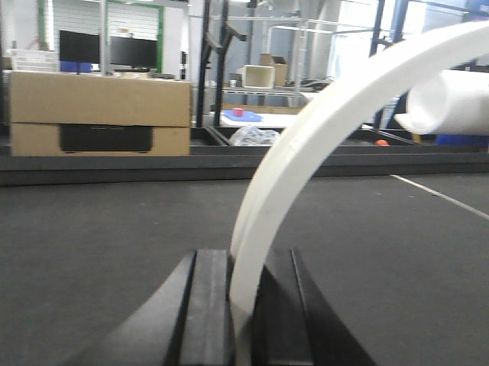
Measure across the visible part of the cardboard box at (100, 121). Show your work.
Physical span ~ 20.8 cm
Endpoints: (100, 76), (100, 155)
Apparent span = 155 - 76 = 79 px
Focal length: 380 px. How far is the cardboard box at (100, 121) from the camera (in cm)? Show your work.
Distance from the camera = focal length * physical span / apparent span = 380 * 20.8 / 79 = 100.1 cm
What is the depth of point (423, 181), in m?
1.295
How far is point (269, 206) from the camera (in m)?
0.097
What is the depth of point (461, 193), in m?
1.180
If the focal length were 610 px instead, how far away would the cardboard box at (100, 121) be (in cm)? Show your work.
Distance from the camera = focal length * physical span / apparent span = 610 * 20.8 / 79 = 160.6 cm
